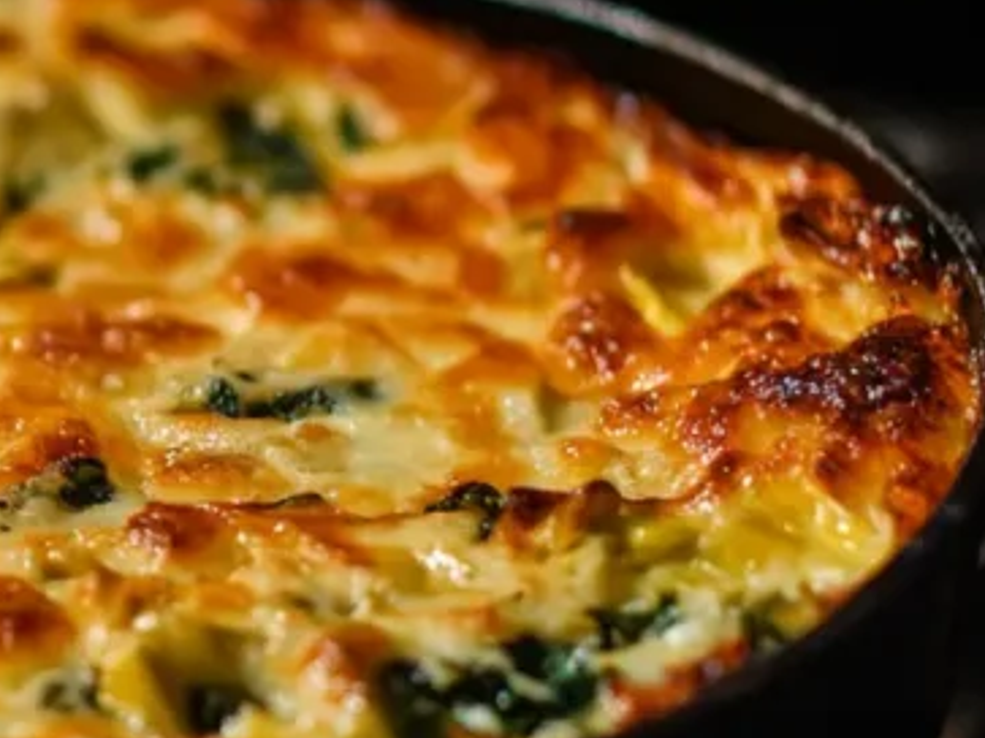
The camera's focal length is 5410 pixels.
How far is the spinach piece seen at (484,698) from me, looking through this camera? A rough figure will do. 59 cm from the camera.
